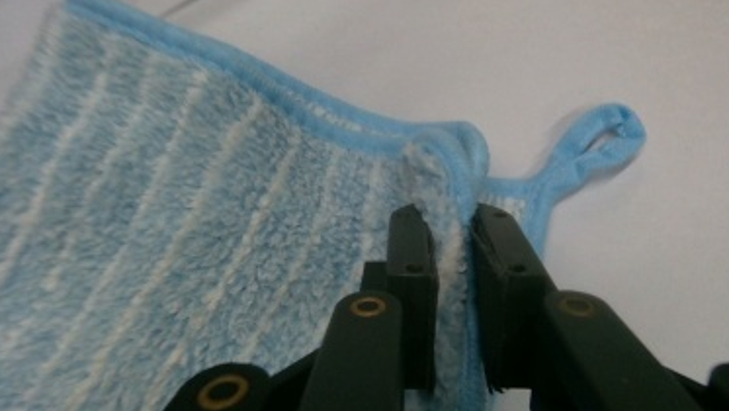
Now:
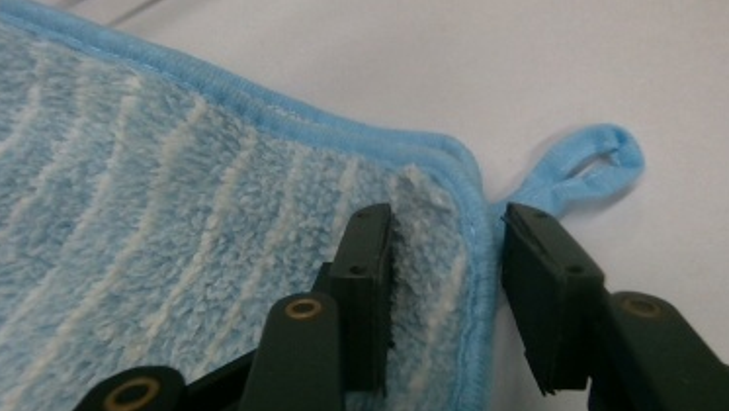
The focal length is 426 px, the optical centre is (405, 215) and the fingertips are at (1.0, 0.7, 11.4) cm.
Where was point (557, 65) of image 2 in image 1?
[577, 52]
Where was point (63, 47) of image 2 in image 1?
[133, 41]
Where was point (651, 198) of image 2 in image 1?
[655, 164]
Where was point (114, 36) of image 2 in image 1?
[180, 33]
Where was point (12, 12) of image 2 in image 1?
[84, 5]
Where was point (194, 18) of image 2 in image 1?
[236, 15]
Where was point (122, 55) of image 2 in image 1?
[188, 52]
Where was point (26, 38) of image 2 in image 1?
[97, 30]
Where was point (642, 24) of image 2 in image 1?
[648, 18]
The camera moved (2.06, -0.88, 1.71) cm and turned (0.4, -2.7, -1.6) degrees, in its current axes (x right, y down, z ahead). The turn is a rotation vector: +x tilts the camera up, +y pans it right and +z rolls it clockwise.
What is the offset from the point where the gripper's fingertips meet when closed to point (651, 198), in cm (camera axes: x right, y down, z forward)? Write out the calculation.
Same point in image 1: (655, 164)
Lens distortion: small
Without the rotation = (655, 164) rotated by (-0.4, 2.7, 1.6) degrees = (684, 173)
Disparity in x = 684 - 651 = 33 px
Pixels from centre = 684 - 405 = 279 px
Depth = (focal length · move right - pixels from centre · move ahead) / disparity = (426 · 2.06 - 279 · 1.71) / 33 = (877.56 - 477.09) / 33 = 400.47 / 33 = 12.1 cm
Right of the camera = (x - centre x) · depth / focal length = (651 - 405) · 12.1 / 426 = 7.0 cm
Down from the camera = (y - centre y) · depth / focal length = (198 - 215) · 12.1 / 426 = -0.5 cm
From the fingertips = (right, down, depth) - fingertips = (7.0, -0.5, 12.1) - (1.0, 0.7, 11.4) = (6.0, -1.2, 0.7) cm
Is that point where the fingertips would close? no
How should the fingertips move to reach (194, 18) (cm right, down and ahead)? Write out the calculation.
Same point in image 1: (236, 15)
Lens distortion: small
Without the rotation = (236, 15) rotated by (-0.4, 2.7, 1.6) degrees = (265, 18)
Disparity in x = 265 - 194 = 71 px
Pixels from centre = 265 - 405 = -140 px
Depth = (focal length · move right - pixels from centre · move ahead) / disparity = (426 · 2.06 - (-140) · 1.71) / 71 = (877.56 - (-239.4)) / 71 = 1116.96 / 71 = 15.7 cm
Right of the camera = (x - centre x) · depth / focal length = (194 - 405) · 15.7 / 426 = -7.8 cm
Down from the camera = (y - centre y) · depth / focal length = (18 - 215) · 15.7 / 426 = -7.3 cm
From the fingertips = (right, down, depth) - fingertips = (-7.8, -7.3, 15.7) - (1.0, 0.7, 11.4) = (-8.8, -8.0, 4.3) cm
Is that point where the fingertips would close? no
